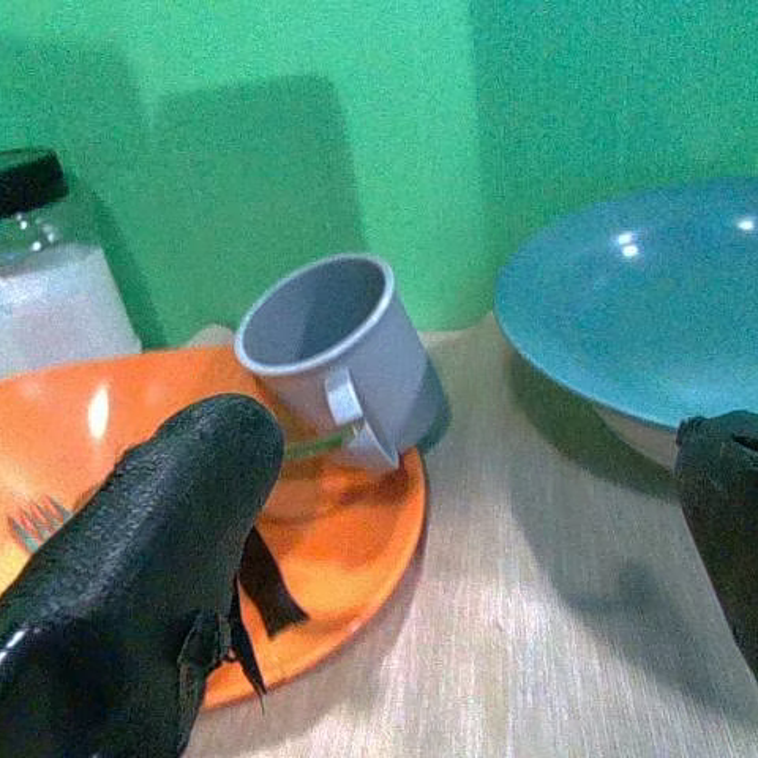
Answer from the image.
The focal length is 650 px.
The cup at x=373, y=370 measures 62 mm across.
